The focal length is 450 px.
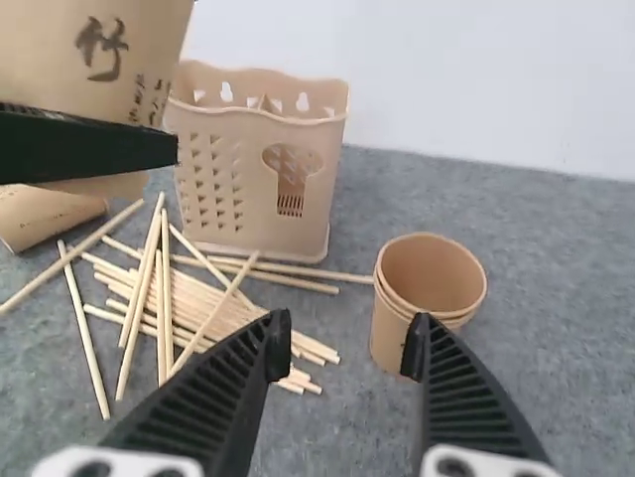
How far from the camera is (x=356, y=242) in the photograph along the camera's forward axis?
0.464 metres

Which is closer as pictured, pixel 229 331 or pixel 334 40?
pixel 229 331

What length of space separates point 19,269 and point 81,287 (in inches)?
2.40

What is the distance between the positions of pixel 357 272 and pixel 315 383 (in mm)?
125

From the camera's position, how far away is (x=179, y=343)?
1.156 feet

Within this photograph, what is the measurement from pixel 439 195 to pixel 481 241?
0.085 meters

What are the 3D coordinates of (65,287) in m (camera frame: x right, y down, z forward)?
(-0.224, 0.042, 0.384)

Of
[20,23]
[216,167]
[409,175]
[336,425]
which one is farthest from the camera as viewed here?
[409,175]

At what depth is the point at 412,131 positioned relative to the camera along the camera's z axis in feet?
1.920

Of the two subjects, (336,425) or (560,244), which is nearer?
(336,425)

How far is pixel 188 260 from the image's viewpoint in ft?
1.365

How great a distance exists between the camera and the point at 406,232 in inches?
19.13

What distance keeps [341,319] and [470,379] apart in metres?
0.297

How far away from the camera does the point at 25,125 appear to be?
0.434ft

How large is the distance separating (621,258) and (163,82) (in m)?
0.506

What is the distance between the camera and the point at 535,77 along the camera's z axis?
0.527m

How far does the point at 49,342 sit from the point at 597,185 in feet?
2.104

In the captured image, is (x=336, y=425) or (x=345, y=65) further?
(x=345, y=65)

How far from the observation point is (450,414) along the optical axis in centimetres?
8.7

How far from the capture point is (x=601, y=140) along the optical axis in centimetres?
57.6

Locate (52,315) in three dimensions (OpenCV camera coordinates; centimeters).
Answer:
(-22.3, 6.2, 36.4)

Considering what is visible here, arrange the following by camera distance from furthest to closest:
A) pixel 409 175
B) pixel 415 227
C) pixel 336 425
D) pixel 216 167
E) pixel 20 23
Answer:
1. pixel 409 175
2. pixel 415 227
3. pixel 216 167
4. pixel 336 425
5. pixel 20 23

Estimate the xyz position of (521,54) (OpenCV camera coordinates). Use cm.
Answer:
(22.0, -21.0, 51.0)
